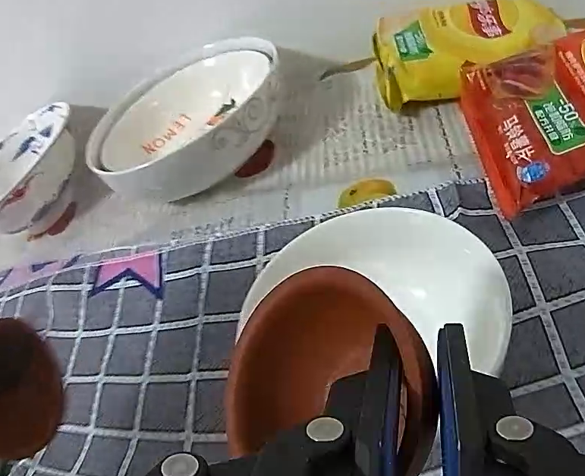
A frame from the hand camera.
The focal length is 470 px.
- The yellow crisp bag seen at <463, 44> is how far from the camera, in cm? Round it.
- Approx. 33 cm
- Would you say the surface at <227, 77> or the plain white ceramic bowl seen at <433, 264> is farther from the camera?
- The surface at <227, 77>
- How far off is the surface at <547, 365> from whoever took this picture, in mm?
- Approx. 199 mm
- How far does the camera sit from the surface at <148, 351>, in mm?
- Approx. 309 mm
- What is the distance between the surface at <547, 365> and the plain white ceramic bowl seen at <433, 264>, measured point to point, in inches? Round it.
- Approx. 3 in
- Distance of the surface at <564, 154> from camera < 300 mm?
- Yes
